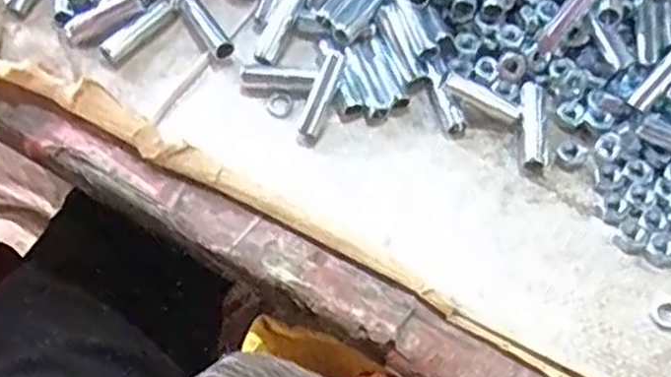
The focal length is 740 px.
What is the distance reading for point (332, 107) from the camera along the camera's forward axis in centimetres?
37.5

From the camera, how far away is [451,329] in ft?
1.085

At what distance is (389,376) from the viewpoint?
0.331 metres

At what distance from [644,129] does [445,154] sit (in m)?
0.096

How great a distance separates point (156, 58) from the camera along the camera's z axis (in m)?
0.388

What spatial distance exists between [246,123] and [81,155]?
8.3 centimetres

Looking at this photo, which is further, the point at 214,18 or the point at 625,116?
the point at 214,18

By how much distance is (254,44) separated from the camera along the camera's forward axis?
1.274 feet

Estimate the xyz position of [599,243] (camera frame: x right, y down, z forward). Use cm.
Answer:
(12.3, 2.6, 34.5)

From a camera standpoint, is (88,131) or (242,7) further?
(242,7)

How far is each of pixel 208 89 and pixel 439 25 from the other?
12.4cm

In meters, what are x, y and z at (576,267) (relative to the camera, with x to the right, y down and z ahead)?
(0.112, 0.036, 0.341)

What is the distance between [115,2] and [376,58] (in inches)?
5.52

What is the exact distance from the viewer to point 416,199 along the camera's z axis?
35.8 cm

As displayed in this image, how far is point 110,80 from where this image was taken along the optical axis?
15.09 inches

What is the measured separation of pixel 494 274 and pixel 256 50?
0.166 m

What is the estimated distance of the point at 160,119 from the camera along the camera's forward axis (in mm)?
371

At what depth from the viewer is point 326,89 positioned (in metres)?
0.366

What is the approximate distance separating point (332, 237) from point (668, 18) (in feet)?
0.638

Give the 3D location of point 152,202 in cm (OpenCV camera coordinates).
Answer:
(-8.9, 0.7, 35.8)

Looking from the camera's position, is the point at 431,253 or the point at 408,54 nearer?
the point at 431,253
